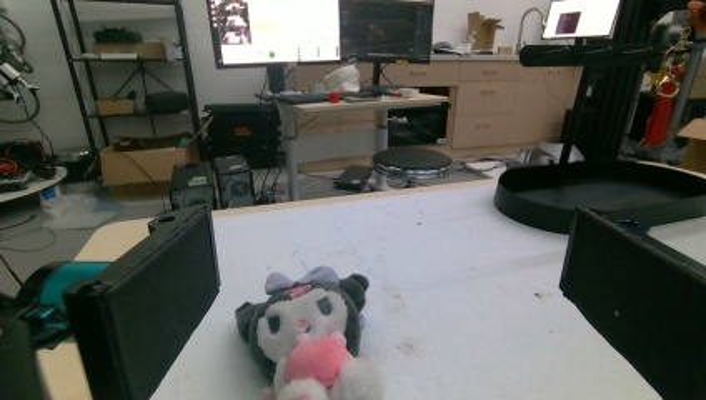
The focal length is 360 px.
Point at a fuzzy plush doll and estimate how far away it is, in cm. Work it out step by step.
Pixel: (300, 329)
Opposite edges: (251, 345), (360, 331)
Size in pixels = sqrt((360 - 251)^2 + (345 - 331)^2) = 110 px
True size: about 5.9 cm
Distance from the camera = focal length * true size / size in pixels = 360 * 5.9 / 110 = 19.3 cm
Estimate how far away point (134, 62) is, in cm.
258.0
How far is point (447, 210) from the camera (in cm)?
45.4
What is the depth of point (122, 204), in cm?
216.6
